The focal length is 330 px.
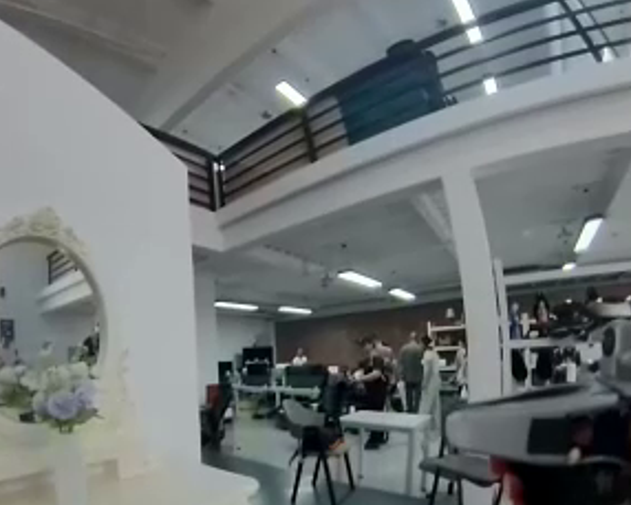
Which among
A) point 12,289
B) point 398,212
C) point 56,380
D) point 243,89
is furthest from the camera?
point 243,89

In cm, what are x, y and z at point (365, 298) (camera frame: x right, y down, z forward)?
(86.9, 77.5, 609.5)

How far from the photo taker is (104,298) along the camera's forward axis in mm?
904

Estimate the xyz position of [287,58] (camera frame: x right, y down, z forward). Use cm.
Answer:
(-24.4, -315.4, 550.7)

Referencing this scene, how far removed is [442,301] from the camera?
5.743m

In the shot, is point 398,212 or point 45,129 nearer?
point 45,129

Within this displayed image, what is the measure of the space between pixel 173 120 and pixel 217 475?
5.238 meters

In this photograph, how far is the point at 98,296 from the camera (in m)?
0.893

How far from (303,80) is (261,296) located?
3.762 m

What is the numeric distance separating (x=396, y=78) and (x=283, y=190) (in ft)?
4.886

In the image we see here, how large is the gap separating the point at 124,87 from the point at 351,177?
158.36 inches

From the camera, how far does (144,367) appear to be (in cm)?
97.4

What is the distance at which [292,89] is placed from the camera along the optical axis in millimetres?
5977

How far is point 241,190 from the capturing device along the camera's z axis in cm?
381.0

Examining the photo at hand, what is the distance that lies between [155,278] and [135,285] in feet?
0.340

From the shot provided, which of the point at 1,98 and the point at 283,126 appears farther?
the point at 283,126

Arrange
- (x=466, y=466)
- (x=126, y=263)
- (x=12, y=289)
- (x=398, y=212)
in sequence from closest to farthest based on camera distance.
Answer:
(x=12, y=289), (x=126, y=263), (x=466, y=466), (x=398, y=212)

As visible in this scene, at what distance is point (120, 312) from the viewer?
944 mm

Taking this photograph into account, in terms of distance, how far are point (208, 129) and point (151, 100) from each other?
114.2cm

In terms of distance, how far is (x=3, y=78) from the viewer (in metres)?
0.779

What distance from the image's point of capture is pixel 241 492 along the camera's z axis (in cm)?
72.7

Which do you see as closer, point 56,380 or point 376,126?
point 56,380

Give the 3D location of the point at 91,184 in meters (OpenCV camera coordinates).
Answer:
(-0.724, -0.279, 0.985)
